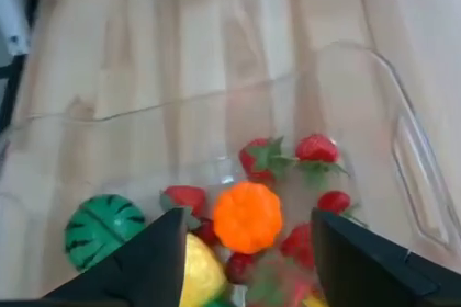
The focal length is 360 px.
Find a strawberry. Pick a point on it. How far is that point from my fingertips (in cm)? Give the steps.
Where the fingertips would meet: at (257, 222), depth ≈ 10.9 cm
Strawberry: at (336, 201), depth ≈ 25.9 cm
Forward = object depth − fingertip depth = 25.9 − 10.9 = 15.0 cm
Right of the fingertips ≈ 7.2 cm
Down from the fingertips ≈ 1.0 cm
Straight-line distance = √(forward² + right² + down²) = √(15.0² + 7.2² + 1.0²) = 16.7 cm
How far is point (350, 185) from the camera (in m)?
0.283
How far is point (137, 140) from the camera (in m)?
0.339
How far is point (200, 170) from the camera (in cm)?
31.4
